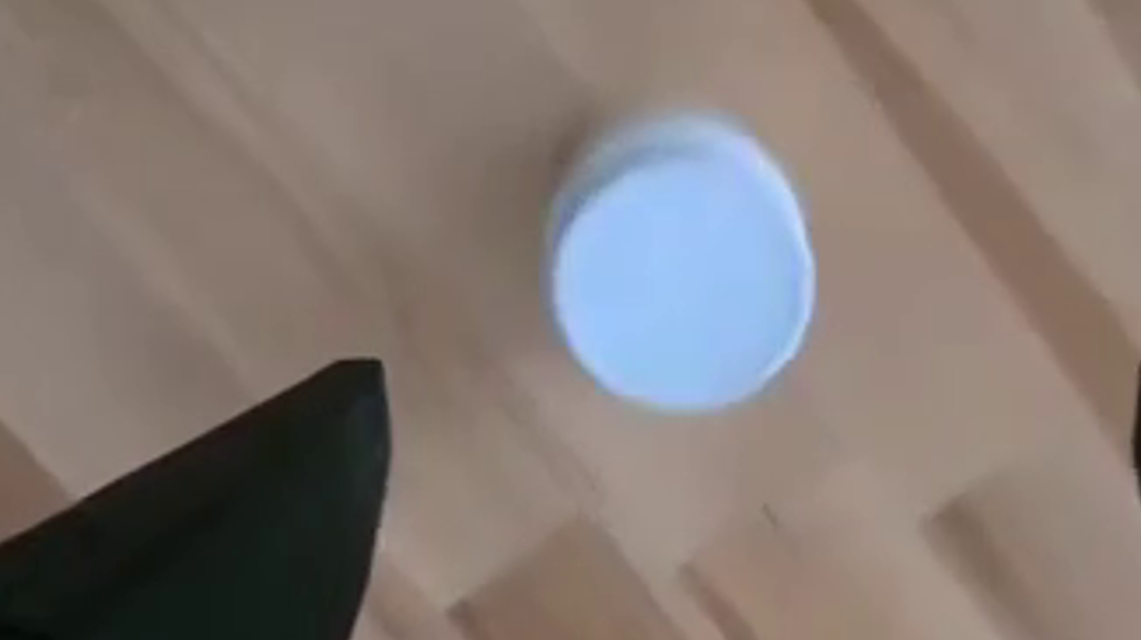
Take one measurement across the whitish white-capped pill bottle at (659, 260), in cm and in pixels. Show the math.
True size ~ 3.6 cm
Endpoints: (547, 260), (813, 260)
Size in the image = 813 - 547 = 266 px
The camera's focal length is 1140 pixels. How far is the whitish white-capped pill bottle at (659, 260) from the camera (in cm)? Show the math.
Depth = focal length * true size / size in the image = 1140 * 3.6 / 266 = 15.4 cm
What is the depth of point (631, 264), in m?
0.154
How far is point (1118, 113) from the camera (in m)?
0.222
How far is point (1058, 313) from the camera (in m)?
0.229
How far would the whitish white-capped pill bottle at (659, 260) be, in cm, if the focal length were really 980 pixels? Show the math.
Depth = focal length * true size / size in the image = 980 * 3.6 / 266 = 13.3 cm
